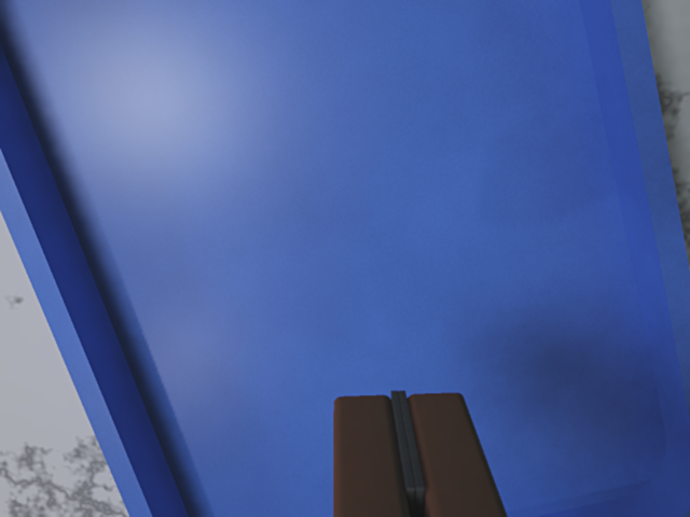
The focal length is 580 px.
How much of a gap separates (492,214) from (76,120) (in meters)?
0.142

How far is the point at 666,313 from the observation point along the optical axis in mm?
176

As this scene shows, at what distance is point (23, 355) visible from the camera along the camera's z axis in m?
0.215

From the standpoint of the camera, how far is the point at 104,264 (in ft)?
0.663

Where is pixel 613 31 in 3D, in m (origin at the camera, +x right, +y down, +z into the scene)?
(0.074, -0.062, 0.159)

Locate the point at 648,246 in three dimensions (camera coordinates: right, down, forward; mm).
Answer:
(92, -4, 175)

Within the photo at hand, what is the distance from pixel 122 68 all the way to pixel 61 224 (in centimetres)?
5.6

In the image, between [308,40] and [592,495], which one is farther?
[592,495]

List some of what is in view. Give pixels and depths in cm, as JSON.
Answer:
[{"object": "tray", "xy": [353, 239], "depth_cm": 19.6}]

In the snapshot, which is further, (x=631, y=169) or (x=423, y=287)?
(x=423, y=287)

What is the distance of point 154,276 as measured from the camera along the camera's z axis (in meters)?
0.202

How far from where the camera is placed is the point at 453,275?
197 mm

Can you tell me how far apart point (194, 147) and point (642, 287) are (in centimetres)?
15.5

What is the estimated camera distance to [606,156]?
18.5 centimetres

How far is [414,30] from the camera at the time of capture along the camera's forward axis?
18.0cm

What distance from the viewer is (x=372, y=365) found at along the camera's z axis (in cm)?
20.5

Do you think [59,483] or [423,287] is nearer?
[423,287]

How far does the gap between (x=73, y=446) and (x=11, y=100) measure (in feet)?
0.423
